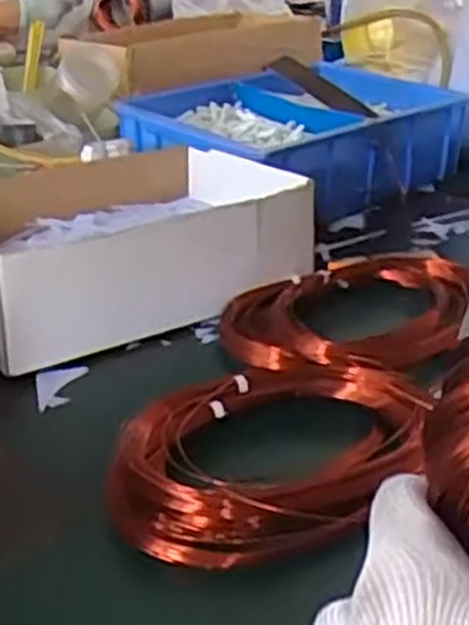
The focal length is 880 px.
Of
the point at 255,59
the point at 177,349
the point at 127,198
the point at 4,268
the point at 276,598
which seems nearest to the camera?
the point at 276,598

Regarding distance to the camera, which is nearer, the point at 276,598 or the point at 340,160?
the point at 276,598

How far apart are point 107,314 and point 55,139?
1.009 ft

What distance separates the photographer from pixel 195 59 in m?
0.940

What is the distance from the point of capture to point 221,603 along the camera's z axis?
1.227 feet

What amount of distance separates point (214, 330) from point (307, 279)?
7.9cm

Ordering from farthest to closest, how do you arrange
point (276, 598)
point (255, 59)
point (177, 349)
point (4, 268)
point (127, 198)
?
point (255, 59) > point (127, 198) > point (177, 349) > point (4, 268) > point (276, 598)

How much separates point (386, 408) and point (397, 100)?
0.526m

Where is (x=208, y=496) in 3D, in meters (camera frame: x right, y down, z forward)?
(-0.012, 0.080, 0.395)

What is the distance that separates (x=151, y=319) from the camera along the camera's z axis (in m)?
0.581

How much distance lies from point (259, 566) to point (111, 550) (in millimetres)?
66

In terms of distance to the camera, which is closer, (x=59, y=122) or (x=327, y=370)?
(x=327, y=370)

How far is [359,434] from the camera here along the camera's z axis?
0.472 m

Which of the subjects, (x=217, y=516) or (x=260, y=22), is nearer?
(x=217, y=516)

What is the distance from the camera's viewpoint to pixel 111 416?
557 mm

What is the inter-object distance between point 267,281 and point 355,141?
0.679 feet

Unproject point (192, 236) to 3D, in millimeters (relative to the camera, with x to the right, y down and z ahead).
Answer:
(-28, -50, 573)

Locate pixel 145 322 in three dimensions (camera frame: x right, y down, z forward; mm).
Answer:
(-58, 6, 578)

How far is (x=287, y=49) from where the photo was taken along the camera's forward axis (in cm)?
98.8

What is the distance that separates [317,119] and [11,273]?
0.399 metres

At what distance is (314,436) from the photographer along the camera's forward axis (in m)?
0.474

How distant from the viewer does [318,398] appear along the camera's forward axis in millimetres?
485

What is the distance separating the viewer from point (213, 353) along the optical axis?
56.3 cm
